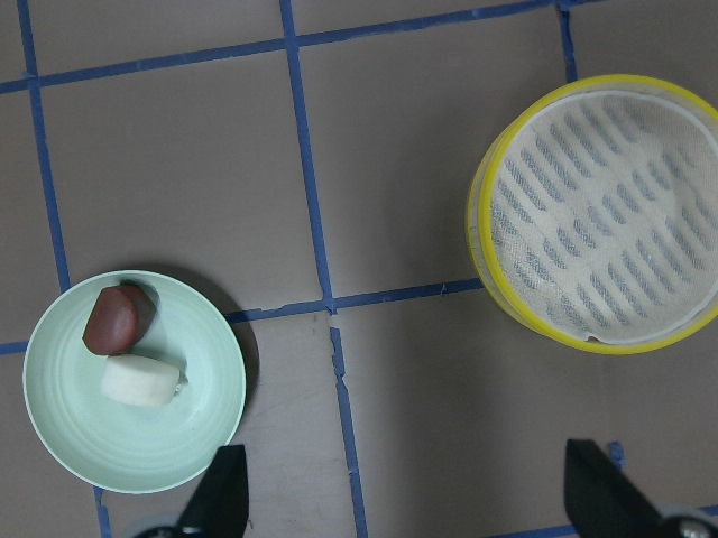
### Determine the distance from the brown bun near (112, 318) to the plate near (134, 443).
12.8 centimeters or so.

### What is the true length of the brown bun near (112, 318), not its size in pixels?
It's about 6.6 centimeters long.

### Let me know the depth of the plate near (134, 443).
I'd estimate 49.6 centimeters.

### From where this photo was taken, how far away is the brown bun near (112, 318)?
45.8 centimeters.

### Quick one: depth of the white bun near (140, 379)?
Roughly 46.2 centimeters from the viewpoint.

